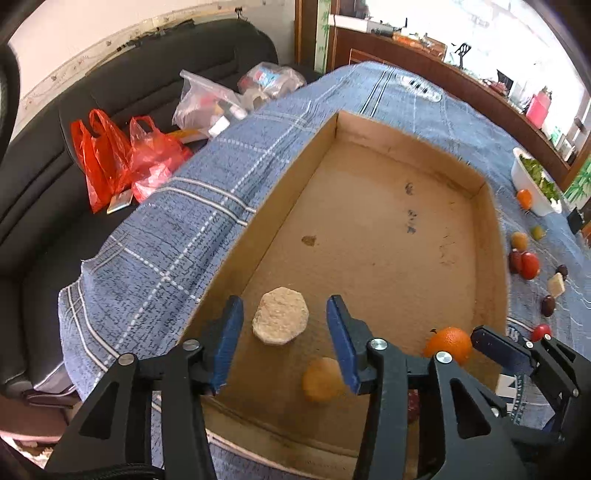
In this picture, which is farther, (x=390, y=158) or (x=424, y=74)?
(x=424, y=74)

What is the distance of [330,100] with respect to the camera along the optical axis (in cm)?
29.6

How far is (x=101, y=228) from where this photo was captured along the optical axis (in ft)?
1.911

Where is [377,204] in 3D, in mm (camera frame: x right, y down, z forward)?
(87, -35, 198)

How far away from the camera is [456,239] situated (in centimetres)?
18.0

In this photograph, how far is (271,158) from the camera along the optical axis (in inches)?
8.62

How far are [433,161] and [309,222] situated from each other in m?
0.174

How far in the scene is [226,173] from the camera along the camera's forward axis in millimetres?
202

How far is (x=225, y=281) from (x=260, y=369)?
0.061 metres

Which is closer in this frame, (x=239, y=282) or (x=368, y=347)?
(x=368, y=347)

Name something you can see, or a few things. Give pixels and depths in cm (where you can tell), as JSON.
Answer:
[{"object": "cardboard tray", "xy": [491, 236]}, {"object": "black sofa", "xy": [44, 206]}, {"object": "yellowish round fruit", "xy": [321, 378], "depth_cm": 10.7}]

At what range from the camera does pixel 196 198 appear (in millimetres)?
185

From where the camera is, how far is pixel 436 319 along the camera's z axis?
141mm

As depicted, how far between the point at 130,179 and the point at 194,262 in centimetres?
60.2

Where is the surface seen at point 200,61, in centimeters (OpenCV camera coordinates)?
(-35.6, -77.0, 69.7)

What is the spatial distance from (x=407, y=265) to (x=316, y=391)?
0.120 meters

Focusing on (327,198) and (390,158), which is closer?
(327,198)

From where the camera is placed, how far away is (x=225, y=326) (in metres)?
0.089
